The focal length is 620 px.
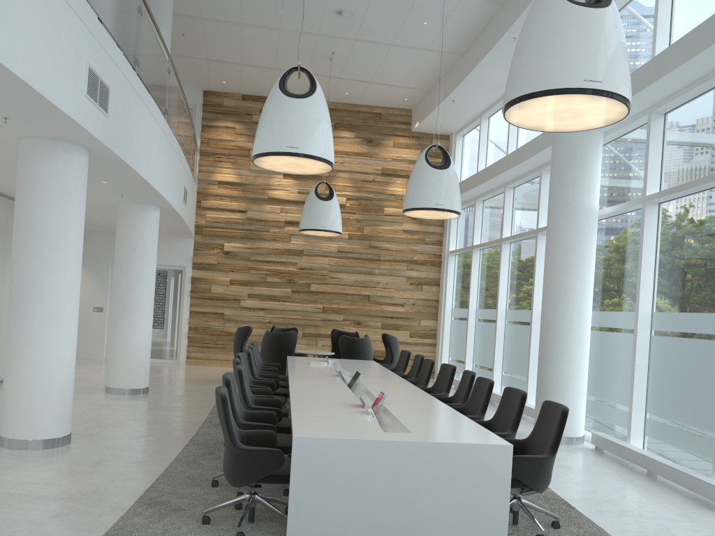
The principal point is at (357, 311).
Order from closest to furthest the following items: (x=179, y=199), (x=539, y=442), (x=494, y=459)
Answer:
(x=494, y=459)
(x=539, y=442)
(x=179, y=199)

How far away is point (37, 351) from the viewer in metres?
6.13

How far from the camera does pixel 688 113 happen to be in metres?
7.03

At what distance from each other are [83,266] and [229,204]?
3792 millimetres

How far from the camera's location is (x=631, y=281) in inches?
315

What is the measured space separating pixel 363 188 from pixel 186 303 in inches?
204

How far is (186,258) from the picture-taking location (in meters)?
15.1

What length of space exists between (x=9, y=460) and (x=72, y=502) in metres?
1.50

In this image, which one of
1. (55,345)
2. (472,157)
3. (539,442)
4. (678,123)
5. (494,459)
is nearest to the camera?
(494,459)

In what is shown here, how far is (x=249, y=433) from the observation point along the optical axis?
468cm

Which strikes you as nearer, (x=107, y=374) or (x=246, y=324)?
(x=107, y=374)

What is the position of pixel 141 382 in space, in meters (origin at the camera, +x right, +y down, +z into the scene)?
(-3.51, 1.16, 10.05)

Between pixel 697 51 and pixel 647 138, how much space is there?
1.59 m

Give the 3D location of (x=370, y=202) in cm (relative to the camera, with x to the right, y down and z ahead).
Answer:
(32, -271, 1544)

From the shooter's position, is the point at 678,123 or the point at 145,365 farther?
the point at 145,365

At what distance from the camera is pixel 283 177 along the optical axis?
50.1ft

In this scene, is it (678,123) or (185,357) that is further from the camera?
(185,357)

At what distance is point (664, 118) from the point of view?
7.51 m

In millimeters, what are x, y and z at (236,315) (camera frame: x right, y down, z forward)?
(-2963, 121, 15142)

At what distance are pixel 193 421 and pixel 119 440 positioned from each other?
1395 mm

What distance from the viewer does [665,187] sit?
7.40 meters

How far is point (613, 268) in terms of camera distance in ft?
27.8

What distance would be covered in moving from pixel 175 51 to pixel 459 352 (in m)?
9.05
